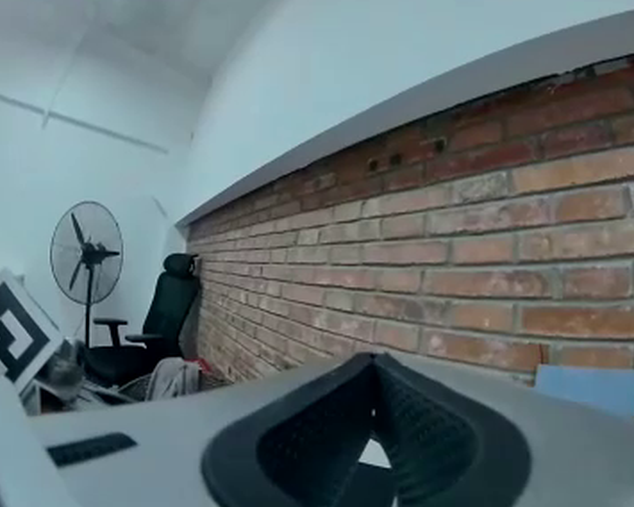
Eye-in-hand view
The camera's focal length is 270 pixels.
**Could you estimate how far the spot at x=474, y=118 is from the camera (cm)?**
About 43.5 centimetres.

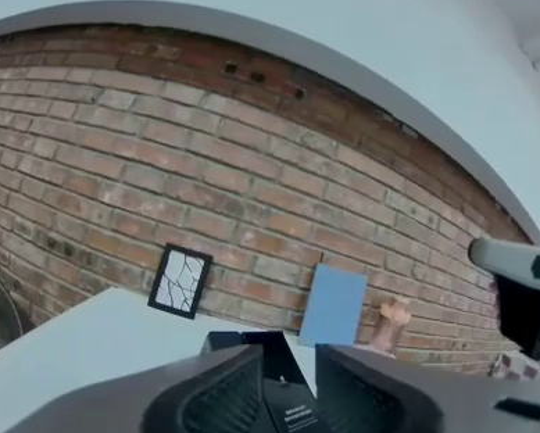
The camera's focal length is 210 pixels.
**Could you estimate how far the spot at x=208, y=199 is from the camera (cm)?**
About 48.0 centimetres.

